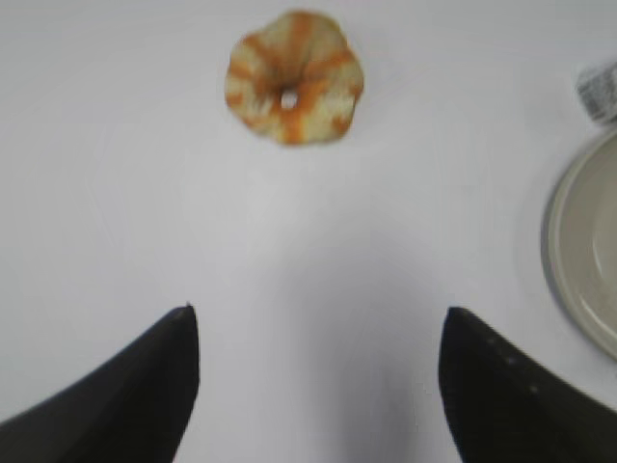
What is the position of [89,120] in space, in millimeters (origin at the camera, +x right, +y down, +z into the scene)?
(-175, -77, 376)

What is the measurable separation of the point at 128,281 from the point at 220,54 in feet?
0.627

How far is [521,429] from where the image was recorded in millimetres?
78

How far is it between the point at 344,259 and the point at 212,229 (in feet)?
0.342

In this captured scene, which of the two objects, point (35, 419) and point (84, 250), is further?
point (84, 250)

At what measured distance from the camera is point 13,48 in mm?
382

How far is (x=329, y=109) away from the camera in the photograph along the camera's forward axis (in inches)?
13.08

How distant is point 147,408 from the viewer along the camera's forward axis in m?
0.089

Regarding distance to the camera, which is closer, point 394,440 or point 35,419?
point 35,419

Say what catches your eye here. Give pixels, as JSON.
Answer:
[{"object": "bread ring", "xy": [294, 78]}]

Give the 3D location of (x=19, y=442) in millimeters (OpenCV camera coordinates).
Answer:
(-40, 31, 65)

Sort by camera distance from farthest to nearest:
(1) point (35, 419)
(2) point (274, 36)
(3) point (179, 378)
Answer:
(2) point (274, 36)
(3) point (179, 378)
(1) point (35, 419)

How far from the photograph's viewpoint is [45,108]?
377mm

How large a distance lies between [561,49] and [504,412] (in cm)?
36.1

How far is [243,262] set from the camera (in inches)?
14.22

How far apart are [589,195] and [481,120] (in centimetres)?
9.4

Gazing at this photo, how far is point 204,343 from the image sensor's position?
35.7 centimetres

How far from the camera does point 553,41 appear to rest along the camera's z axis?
36.6 cm
